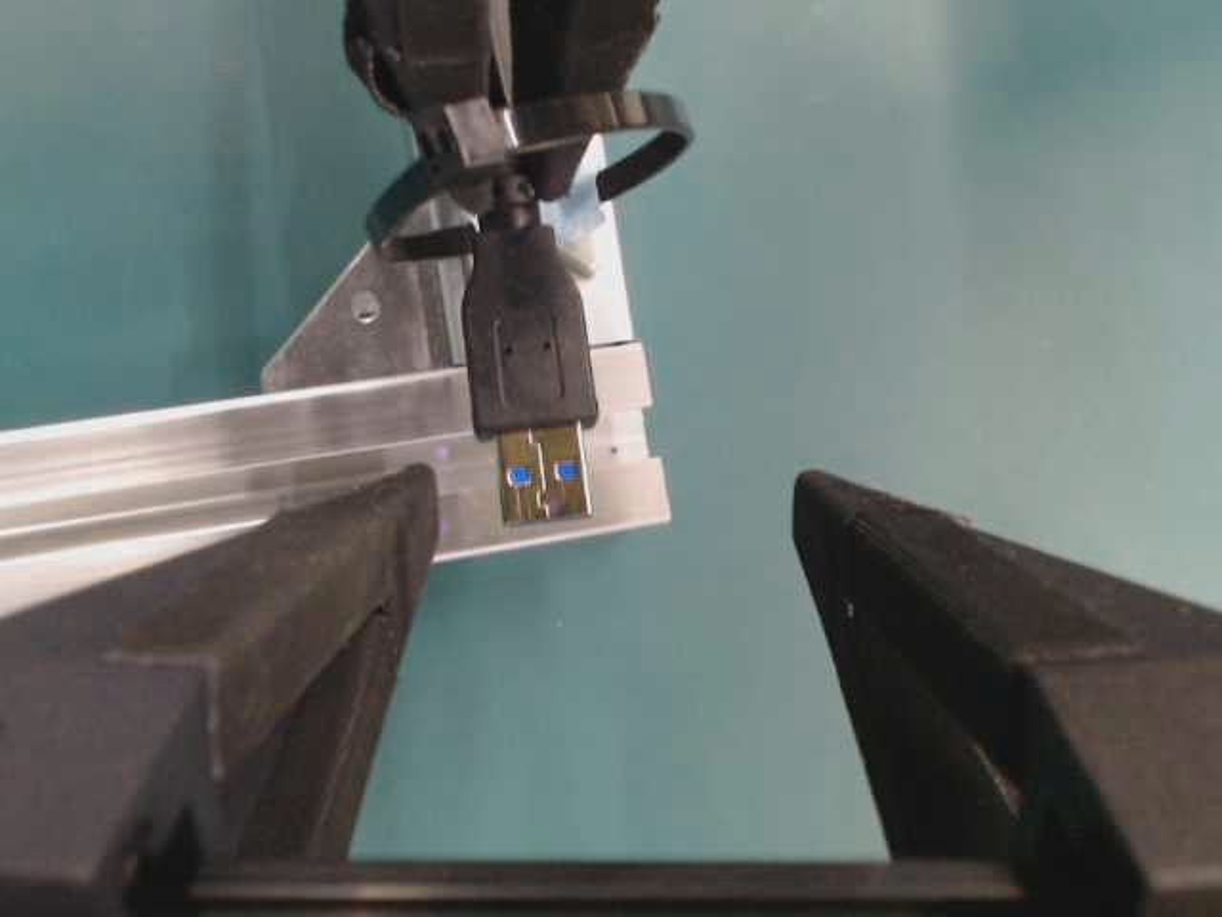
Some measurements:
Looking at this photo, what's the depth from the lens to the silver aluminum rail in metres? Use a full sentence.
The silver aluminum rail is at a depth of 0.19 m.
